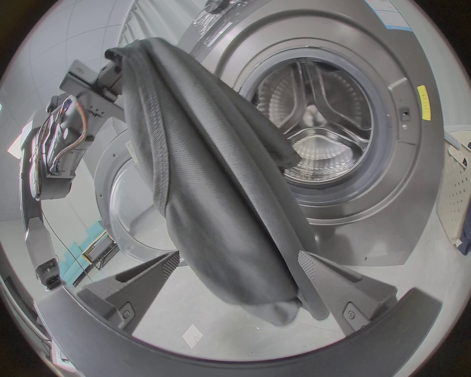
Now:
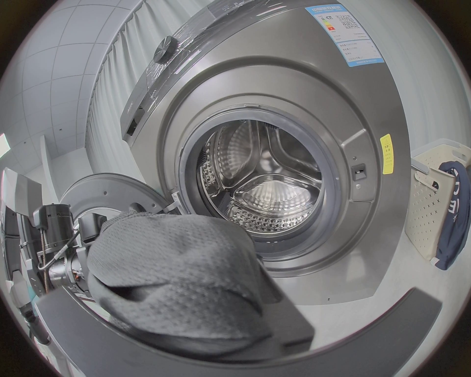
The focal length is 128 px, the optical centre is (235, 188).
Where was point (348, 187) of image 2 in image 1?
[397, 127]
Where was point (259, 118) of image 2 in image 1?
[321, 57]
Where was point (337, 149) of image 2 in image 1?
[386, 90]
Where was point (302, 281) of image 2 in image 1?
[347, 231]
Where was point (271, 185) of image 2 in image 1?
[316, 140]
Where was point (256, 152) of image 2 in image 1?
[300, 105]
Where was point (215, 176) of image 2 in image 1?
hidden
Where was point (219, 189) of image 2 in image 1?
hidden
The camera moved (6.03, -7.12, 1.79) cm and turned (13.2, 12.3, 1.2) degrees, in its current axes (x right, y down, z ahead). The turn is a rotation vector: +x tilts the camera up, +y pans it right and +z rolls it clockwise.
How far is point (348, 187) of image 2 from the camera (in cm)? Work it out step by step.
Match in image 1: (397, 127)
Lens distortion: too large to triangulate
Depth ≈ 14.9 cm
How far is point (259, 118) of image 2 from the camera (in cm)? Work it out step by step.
Match in image 1: (321, 57)
Lens distortion: too large to triangulate
Depth ≈ 16.0 cm
